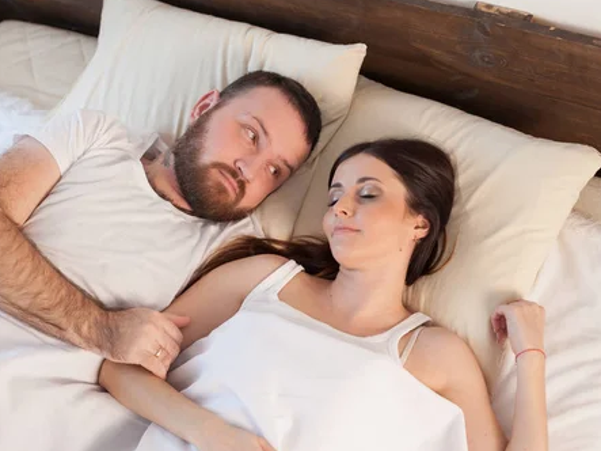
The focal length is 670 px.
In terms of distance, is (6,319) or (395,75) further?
(395,75)

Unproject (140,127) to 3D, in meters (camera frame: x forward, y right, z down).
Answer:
(1.71, -0.41, -0.25)

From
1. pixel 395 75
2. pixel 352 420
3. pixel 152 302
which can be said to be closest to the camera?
pixel 352 420

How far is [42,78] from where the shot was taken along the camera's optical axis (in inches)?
77.1

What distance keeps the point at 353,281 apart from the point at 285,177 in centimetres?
30

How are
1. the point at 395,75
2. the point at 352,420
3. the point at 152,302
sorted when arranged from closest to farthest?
the point at 352,420 < the point at 152,302 < the point at 395,75

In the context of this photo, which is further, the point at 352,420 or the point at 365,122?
the point at 365,122

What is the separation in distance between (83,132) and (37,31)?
777mm

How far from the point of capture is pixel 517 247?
1.43 metres

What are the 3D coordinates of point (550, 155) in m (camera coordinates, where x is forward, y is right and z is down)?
(1.47, 0.54, -0.15)

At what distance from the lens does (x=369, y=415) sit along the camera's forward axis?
1211mm

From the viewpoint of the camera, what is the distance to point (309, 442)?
118 cm

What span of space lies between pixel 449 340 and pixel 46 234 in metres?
0.86

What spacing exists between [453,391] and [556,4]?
0.85 m

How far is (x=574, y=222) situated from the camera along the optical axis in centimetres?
154

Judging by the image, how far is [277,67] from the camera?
5.37ft

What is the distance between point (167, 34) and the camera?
1.73 m

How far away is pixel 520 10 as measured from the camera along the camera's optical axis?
1.49 m

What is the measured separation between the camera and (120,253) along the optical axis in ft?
4.64

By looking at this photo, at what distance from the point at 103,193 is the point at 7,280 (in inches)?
11.0

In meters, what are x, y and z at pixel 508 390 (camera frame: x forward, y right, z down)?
(1.37, 0.42, 0.34)

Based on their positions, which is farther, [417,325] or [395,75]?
[395,75]

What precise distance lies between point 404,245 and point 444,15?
553mm
